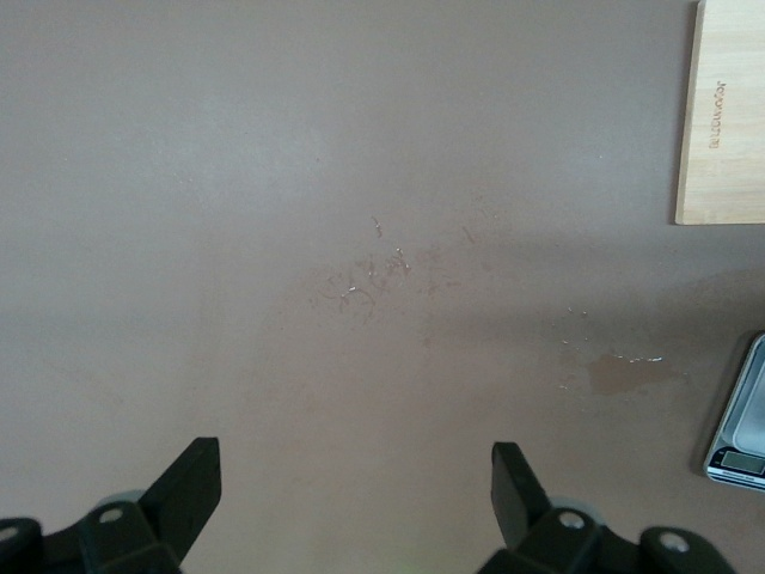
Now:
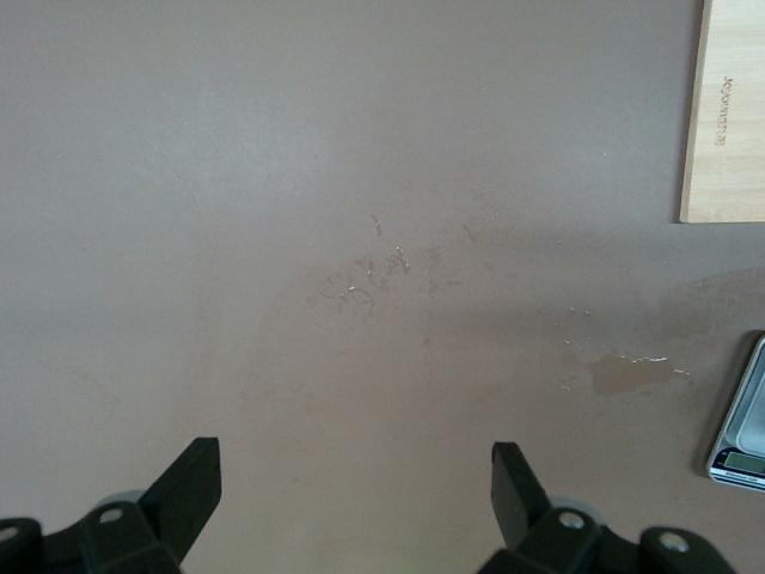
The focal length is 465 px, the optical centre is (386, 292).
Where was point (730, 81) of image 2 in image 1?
[723, 86]
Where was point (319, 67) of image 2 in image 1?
[321, 72]
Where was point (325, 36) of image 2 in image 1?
[327, 42]
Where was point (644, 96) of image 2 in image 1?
[640, 100]
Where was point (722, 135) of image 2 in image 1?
[716, 139]
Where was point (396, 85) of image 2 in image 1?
[396, 90]
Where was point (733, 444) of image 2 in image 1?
[729, 443]
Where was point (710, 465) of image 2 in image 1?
[707, 464]
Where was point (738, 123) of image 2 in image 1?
[731, 127]
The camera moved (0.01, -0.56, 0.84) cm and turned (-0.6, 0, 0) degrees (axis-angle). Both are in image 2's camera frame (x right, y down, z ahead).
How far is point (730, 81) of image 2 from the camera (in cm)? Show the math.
Same point in image 1: (723, 86)
Lens distortion: small
With the camera's turn undone = (723, 86) rotated by (0.6, 0, 0) degrees = (725, 80)
Disparity in x = 725 - 730 = -5 px, too small to triangulate
Depth by eye ~ 49.4 cm
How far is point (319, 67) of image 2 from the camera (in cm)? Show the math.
Same point in image 1: (321, 72)
Lens distortion: small
With the camera's turn undone = (321, 72) rotated by (0.6, 0, 0) degrees = (321, 66)
Disparity in x = 321 - 319 = 2 px, too small to triangulate
Depth by eye ~ 51.4 cm
